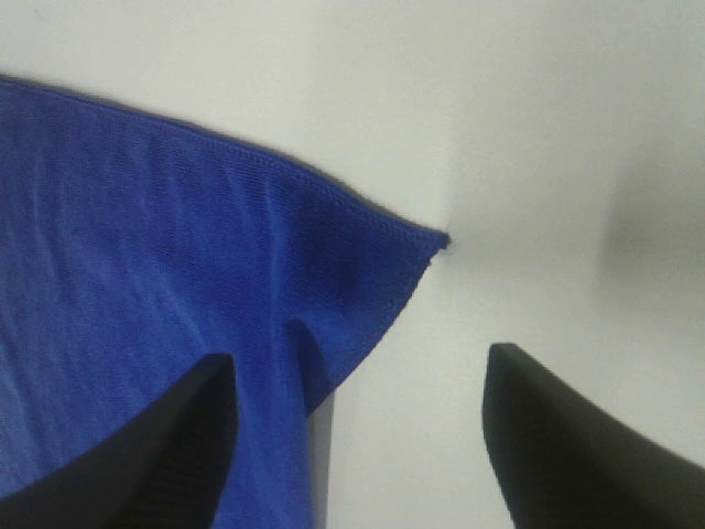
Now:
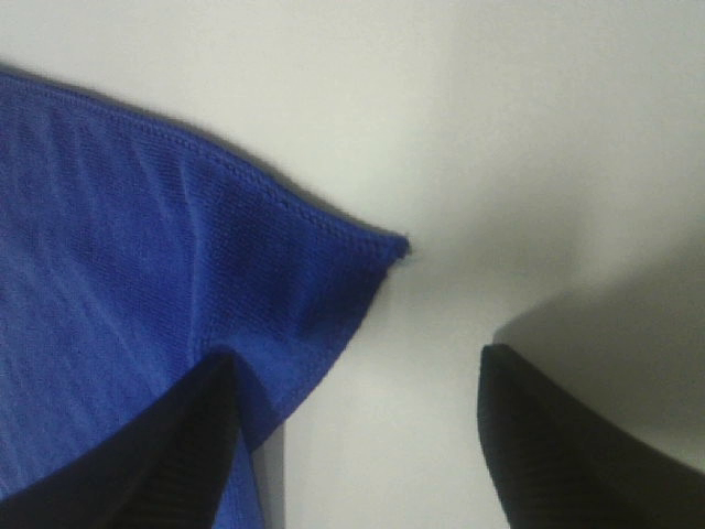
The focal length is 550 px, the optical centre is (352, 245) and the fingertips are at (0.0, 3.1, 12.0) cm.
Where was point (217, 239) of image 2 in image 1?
[298, 236]
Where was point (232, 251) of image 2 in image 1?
[310, 245]
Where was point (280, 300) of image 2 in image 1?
[346, 282]
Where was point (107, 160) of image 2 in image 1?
[197, 177]
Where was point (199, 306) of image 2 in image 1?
[282, 287]
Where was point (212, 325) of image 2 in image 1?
[293, 301]
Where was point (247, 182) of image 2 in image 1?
[322, 193]
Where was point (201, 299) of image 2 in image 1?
[283, 281]
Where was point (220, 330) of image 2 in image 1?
[300, 305]
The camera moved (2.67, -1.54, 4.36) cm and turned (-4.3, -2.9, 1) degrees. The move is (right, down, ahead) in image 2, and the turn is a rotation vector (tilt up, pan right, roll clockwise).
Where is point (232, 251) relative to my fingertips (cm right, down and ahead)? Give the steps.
Match in image 1: (310, 245)
Lens distortion: small
Without the rotation = (310, 245) rotated by (4.3, 2.9, -1) degrees = (337, 204)
Shift in x = 337 − 232 = 105 px
Pixels from centre = 337 − 352 = -15 px
Depth = (focal length × move right − pixels from centre × move ahead) ÷ shift = (550 × 2.67 − (-15) × 4.36) ÷ 105 = (1468.5 − (-65.4)) ÷ 105 = 1533.9 ÷ 105 = 14.6 cm
Right of the camera = (x − centre x) × depth ÷ focal length = (232 − 352) × 14.6 ÷ 550 = -3.2 cm
Down from the camera = (y − centre y) × depth ÷ focal length = (251 − 245) × 14.6 ÷ 550 = 0.2 cm
From the fingertips = (right, down, depth) − fingertips = (-3.2, 0.2, 14.6) − (0.0, 3.1, 12.0) = (-3.2, -2.9, 2.6) cm
If I closed now, would that point be between the fingertips? no
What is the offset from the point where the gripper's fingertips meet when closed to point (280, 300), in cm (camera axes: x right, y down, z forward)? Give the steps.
Match in image 1: (346, 282)
Lens distortion: small
Without the rotation = (346, 282) rotated by (4.3, 2.9, -1) degrees = (374, 241)
Shift in x = 374 − 280 = 94 px
Pixels from centre = 374 − 352 = 22 px
Depth = (focal length × move right − pixels from centre × move ahead) ÷ shift = (550 × 2.67 − 22 × 4.36) ÷ 94 = (1468.5 − 95.92) ÷ 94 = 1372.58 ÷ 94 = 14.6 cm
Right of the camera = (x − centre x) × depth ÷ focal length = (280 − 352) × 14.6 ÷ 550 = -1.9 cm
Down from the camera = (y − centre y) × depth ÷ focal length = (300 − 245) × 14.6 ÷ 550 = 1.5 cm
From the fingertips = (right, down, depth) − fingertips = (-1.9, 1.5, 14.6) − (0.0, 3.1, 12.0) = (-1.9, -1.6, 2.6) cm
If I closed now, would that point be between the fingertips? no
